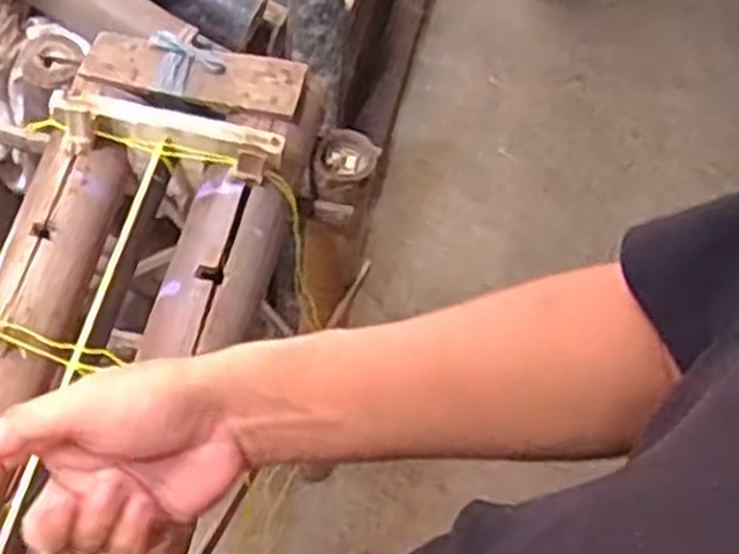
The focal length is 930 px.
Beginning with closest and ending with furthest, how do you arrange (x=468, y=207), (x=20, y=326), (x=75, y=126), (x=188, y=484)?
(x=188, y=484) → (x=20, y=326) → (x=75, y=126) → (x=468, y=207)

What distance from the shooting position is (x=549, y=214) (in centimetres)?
198.7

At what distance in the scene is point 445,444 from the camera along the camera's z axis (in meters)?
0.470

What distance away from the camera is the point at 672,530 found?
294mm

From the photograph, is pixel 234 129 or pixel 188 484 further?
pixel 234 129

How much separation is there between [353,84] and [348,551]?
0.981 metres

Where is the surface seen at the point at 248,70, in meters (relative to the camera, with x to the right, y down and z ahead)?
(-0.101, -0.170, 0.748)

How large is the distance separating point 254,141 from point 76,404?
337 millimetres

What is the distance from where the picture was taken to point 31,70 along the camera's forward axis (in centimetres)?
77.6

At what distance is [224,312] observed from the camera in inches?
26.34

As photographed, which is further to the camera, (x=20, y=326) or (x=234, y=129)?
(x=234, y=129)

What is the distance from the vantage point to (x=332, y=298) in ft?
3.130

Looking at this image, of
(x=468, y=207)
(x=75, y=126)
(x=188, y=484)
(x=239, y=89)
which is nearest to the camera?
(x=188, y=484)

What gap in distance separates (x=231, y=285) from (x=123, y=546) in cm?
28.4

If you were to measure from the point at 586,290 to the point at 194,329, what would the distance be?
289 mm

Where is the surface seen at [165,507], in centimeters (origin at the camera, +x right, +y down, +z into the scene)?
(-9.9, 11.0, 44.0)

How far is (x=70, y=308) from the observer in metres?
0.661

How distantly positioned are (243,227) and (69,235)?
5.18 inches

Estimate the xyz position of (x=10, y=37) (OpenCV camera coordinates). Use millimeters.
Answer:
(-405, -271, 984)

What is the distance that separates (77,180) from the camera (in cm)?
68.4

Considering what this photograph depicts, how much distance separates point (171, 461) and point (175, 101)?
0.390 meters

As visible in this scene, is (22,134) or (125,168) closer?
(125,168)

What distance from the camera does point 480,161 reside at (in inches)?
78.61
